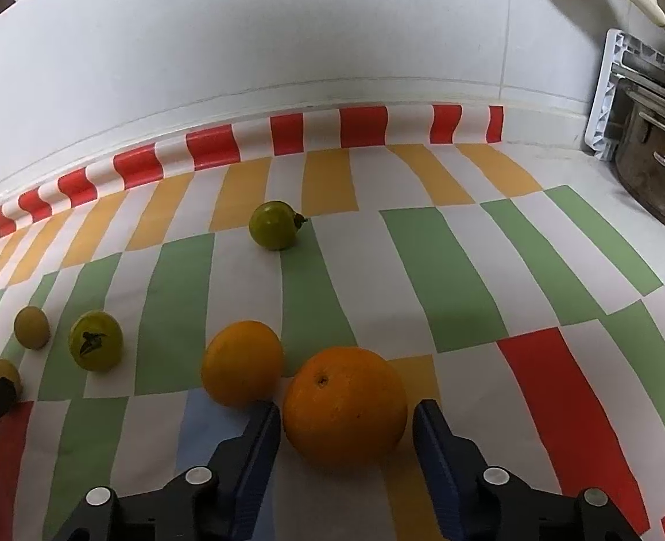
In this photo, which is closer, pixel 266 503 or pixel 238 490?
pixel 238 490

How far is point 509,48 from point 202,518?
0.417 metres

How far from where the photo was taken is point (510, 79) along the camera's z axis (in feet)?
0.994

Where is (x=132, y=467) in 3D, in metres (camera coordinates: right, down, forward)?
(-0.084, 0.077, 0.111)

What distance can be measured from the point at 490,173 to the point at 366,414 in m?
0.243

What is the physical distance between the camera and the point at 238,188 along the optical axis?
0.886ft

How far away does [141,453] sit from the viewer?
4.59 inches

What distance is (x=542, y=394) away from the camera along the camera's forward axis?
0.126 metres

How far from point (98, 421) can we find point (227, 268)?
0.110 metres

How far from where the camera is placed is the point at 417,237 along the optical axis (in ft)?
0.687

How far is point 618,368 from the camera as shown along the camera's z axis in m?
0.129

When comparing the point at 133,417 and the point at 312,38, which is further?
the point at 312,38

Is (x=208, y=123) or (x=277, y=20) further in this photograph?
(x=208, y=123)

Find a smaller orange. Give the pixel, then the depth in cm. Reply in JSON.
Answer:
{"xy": [242, 361], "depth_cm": 12.0}

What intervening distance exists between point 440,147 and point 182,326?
0.272m

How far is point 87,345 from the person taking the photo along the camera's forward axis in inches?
5.28

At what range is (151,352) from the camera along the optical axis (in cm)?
15.6

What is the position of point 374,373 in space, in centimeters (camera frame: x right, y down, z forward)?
(1.3, 3.1, 10.4)
